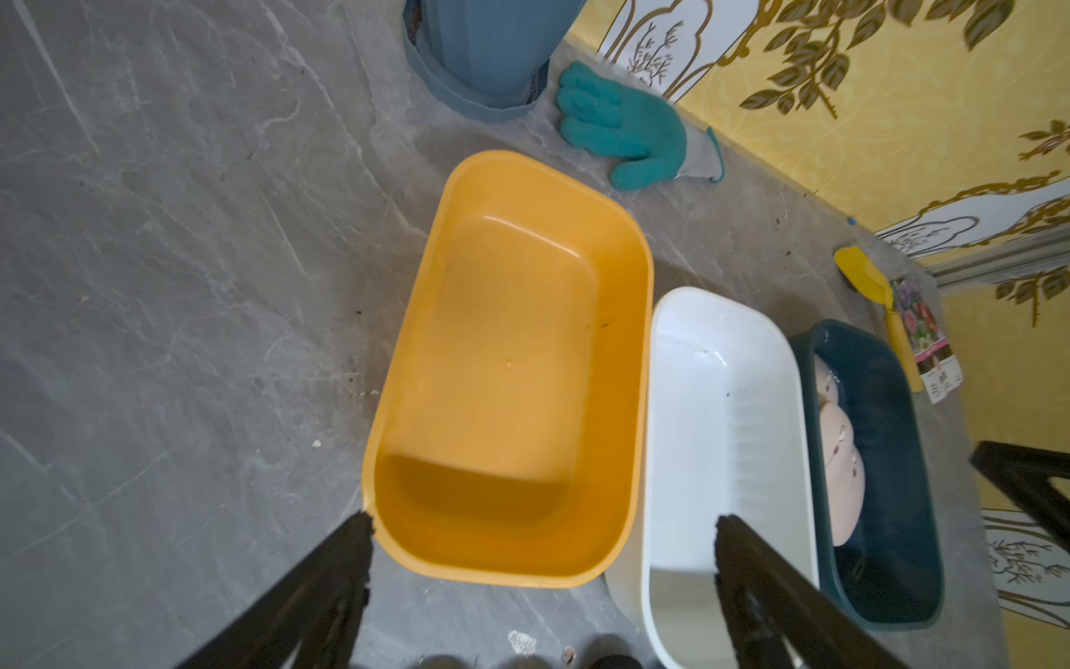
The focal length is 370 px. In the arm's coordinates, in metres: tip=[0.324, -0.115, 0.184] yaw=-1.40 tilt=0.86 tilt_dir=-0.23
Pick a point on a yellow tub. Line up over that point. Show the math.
Yellow tub: at (503, 454)
Going straight down, the gripper lands at: (429, 483)
Gap right in the picture ≈ 0.051 m
Gap up in the picture ≈ 0.017 m
Picture right, in the arm's axes = (cos(yaw), sin(yaw)) = (cos(-1.40), sin(-1.40)) = (0.170, -0.985)
Picture up, in the arm's axes = (-sin(yaw), cos(yaw)) = (0.985, 0.170)
Move = gap right × picture right + gap up × picture up = 0.051 × (0.170, -0.985) + 0.017 × (0.985, 0.170) = (0.025, -0.047) m
Goal = tip + move = (0.324, -0.115) + (0.025, -0.047) = (0.349, -0.162) m
Length of the move = √(0.025² + (-0.047)²) = 0.053 m
Already lined up (within 0.02 m)? 0.053 ≥ 0.02, so no
